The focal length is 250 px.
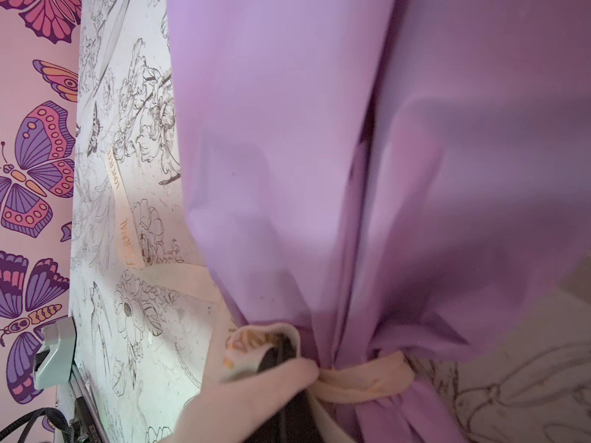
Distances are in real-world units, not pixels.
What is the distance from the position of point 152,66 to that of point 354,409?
316 millimetres

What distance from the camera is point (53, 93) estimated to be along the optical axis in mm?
476

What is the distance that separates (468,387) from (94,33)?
605 mm

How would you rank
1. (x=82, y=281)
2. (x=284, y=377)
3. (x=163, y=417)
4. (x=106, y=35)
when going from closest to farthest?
(x=284, y=377) < (x=163, y=417) < (x=106, y=35) < (x=82, y=281)

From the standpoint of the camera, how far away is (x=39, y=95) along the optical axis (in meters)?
0.460

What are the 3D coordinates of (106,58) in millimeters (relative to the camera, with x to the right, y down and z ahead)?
(-283, -229, 346)

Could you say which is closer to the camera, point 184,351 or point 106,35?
point 184,351

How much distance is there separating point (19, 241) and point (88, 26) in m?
0.415

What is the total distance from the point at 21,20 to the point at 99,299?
1.744ft

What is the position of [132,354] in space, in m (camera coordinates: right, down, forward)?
(-0.187, 0.143, 0.275)

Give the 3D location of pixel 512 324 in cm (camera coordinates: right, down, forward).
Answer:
(6.2, 2.8, 7.8)

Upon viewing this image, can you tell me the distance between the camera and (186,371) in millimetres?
205

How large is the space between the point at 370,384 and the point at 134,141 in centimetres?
32.0

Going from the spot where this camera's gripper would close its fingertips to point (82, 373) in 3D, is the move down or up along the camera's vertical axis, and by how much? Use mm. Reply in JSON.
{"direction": "down", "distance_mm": 200}

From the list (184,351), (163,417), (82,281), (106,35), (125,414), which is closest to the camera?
(184,351)

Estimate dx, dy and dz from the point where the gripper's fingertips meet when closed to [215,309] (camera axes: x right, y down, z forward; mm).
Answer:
(-50, 12, 85)

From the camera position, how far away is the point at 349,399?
3.18 inches

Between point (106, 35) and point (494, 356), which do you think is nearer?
point (494, 356)

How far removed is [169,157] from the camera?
0.739 feet

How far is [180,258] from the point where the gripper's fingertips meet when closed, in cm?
15.0

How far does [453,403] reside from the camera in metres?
0.095

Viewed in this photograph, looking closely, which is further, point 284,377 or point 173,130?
point 173,130

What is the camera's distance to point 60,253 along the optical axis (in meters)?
0.515

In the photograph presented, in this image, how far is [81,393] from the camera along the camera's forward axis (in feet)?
1.342

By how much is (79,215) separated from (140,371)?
13.36 inches

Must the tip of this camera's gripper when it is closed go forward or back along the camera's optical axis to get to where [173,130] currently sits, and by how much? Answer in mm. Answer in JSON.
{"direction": "forward", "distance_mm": 126}

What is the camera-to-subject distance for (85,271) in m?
0.406
